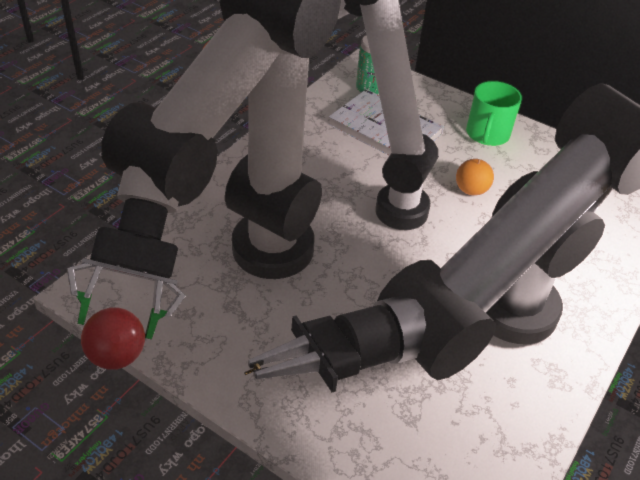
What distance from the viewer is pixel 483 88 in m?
1.459

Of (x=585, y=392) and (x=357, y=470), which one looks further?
(x=585, y=392)

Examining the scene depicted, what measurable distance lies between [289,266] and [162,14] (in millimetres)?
2577

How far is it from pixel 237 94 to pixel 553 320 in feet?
1.885

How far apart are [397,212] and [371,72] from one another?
38.8 centimetres

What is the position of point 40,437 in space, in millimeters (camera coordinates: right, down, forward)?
(-716, 506, 1898)

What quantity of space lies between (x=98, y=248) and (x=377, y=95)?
0.784 meters

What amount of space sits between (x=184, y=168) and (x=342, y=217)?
0.412m

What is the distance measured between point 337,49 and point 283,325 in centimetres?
236.7

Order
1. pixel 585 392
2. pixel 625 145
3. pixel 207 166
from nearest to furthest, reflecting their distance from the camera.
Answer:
1. pixel 625 145
2. pixel 207 166
3. pixel 585 392

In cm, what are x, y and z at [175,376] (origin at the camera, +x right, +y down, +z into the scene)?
(-20.4, 19.3, 104.9)

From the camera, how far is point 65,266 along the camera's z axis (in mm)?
2307

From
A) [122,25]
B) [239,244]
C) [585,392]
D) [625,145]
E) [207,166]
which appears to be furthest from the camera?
[122,25]

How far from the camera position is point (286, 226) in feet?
3.599

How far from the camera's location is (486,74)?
1.942 meters

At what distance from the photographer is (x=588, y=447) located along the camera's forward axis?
1.960 metres

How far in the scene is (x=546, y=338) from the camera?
112.6 centimetres

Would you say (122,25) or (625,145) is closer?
(625,145)

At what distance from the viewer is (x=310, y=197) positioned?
112.4 centimetres

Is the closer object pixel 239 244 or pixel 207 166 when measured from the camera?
pixel 207 166

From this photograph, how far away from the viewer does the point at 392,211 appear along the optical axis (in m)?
1.260

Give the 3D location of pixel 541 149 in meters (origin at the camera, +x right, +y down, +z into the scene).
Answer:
(0.436, -0.178, 1.459)

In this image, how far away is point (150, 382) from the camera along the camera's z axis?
1054 millimetres
